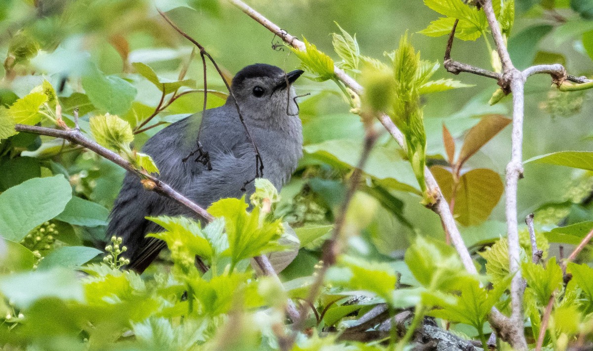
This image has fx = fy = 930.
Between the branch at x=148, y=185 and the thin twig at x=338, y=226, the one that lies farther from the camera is the branch.
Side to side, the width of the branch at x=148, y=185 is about 8 millimeters.
